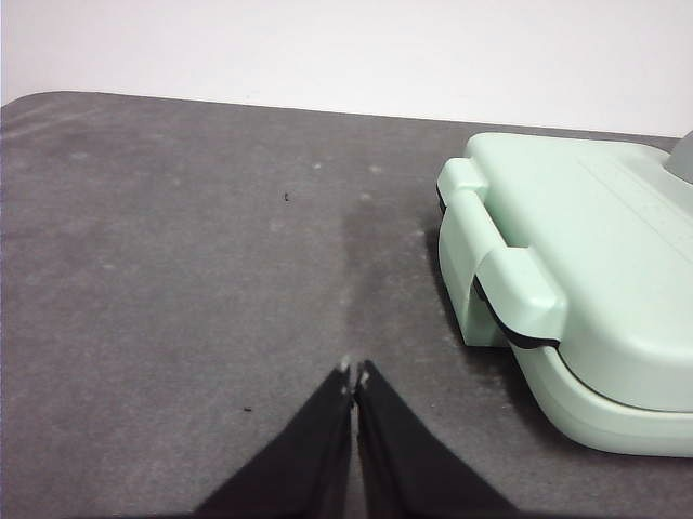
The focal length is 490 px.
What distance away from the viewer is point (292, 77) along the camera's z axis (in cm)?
66.7

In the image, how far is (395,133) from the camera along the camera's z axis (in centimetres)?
63.6

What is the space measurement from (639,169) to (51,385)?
1.282 feet

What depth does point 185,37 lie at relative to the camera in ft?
2.067

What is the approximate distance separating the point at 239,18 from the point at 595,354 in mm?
594

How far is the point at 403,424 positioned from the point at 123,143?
0.531 metres

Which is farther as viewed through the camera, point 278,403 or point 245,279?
point 245,279

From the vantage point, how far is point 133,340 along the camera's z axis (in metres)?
0.286

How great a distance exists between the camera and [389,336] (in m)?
0.309

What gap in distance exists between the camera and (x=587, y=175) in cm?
32.9

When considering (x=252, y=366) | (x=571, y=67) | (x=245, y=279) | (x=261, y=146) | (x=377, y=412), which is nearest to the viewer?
(x=377, y=412)

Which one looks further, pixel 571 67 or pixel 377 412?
pixel 571 67

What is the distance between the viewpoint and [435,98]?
69.5cm

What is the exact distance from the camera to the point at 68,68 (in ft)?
2.105

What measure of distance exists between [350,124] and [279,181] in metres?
0.207

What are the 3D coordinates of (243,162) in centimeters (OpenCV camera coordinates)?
(-11.7, -10.2, 51.4)

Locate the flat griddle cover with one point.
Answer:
(585,249)

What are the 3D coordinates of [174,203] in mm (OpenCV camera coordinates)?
(-155, -49, 425)
